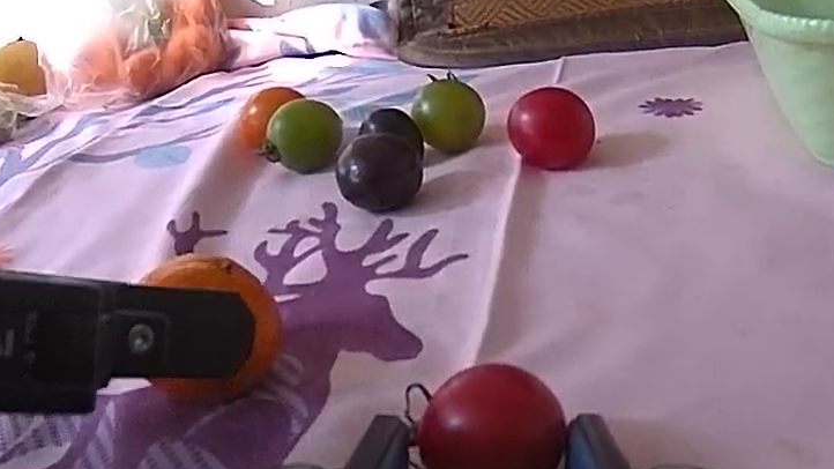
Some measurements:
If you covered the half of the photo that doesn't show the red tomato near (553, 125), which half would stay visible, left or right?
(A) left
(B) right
(B)
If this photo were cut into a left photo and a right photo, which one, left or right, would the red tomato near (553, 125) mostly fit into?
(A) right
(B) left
(A)
